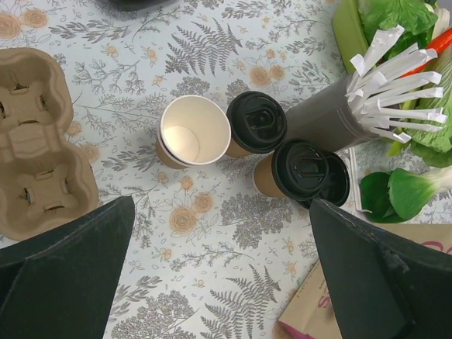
Point (66, 167) or point (131, 112), farther from camera?
Answer:
Point (131, 112)
Range to the table located at (216, 49)?
Answer:
Approximately 52.1 centimetres
Point (356, 123) is how far from the camera?
Answer:
Approximately 40.5 centimetres
